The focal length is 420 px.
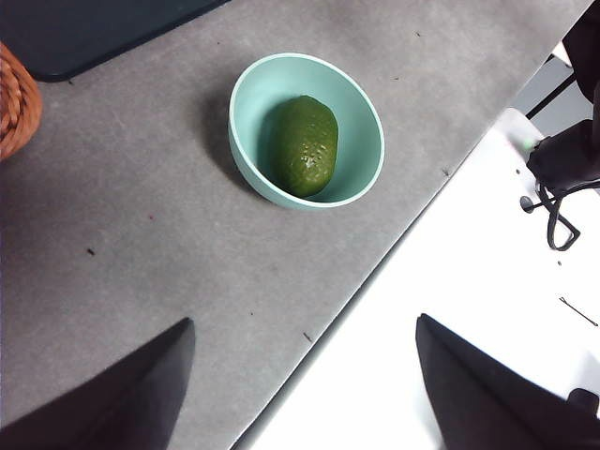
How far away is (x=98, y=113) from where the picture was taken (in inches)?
11.83

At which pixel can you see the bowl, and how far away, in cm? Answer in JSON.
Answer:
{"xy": [246, 112], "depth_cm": 32.6}

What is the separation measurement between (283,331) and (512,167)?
12.54 inches

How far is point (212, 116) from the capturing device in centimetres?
33.8

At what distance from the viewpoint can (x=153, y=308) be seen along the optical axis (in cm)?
27.9

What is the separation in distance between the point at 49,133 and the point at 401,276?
0.936 feet

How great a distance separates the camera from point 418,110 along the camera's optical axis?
43.4cm

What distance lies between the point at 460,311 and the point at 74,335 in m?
0.303

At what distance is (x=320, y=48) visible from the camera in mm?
405

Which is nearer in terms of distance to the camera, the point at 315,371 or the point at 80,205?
the point at 80,205

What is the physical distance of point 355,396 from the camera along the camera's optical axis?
1.045 ft

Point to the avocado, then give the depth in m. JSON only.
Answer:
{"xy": [304, 144], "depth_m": 0.304}

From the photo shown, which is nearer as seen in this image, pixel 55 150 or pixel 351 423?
pixel 55 150

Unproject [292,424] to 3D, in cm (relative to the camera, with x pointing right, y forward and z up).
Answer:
(-1.0, 29.5, -13.7)

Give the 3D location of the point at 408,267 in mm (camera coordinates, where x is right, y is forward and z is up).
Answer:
(88, 372, -37)

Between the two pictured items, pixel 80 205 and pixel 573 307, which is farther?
pixel 573 307

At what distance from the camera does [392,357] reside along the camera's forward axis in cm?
34.0

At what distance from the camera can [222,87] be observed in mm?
350

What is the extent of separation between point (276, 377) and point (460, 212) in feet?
0.785
